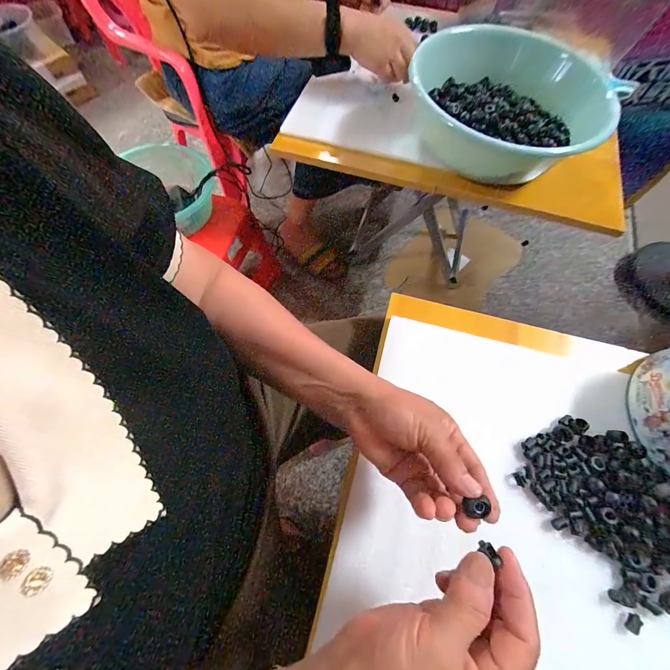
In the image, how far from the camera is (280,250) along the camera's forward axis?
99.6 centimetres

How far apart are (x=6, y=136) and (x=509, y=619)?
38.2 centimetres

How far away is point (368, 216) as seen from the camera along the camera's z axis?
1.012m

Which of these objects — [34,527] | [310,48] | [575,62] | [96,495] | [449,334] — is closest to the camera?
[34,527]

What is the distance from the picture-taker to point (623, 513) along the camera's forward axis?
298mm

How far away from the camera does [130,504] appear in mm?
162

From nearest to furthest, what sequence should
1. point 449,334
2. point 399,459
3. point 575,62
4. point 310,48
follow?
point 399,459, point 449,334, point 575,62, point 310,48

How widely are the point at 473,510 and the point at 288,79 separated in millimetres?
836

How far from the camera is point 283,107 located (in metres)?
0.740

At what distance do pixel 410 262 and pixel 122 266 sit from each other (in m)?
1.071

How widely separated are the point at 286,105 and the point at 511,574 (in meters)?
0.900

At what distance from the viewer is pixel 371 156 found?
56.6 centimetres

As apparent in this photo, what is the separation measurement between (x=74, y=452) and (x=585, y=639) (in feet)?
1.374

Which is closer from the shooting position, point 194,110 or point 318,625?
point 318,625

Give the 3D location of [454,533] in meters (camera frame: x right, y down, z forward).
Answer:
(0.112, 0.185, 0.292)

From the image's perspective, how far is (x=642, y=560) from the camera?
0.935 ft

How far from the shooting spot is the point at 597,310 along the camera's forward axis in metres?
1.086

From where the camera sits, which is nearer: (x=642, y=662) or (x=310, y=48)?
(x=642, y=662)

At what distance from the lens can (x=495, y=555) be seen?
19.3cm

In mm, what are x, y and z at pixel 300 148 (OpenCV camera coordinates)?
(-63, -341, 571)

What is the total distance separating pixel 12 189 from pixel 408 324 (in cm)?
36.6

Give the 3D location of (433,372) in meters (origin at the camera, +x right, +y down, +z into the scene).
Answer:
(0.135, 0.051, 0.430)

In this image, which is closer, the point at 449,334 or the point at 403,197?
the point at 449,334
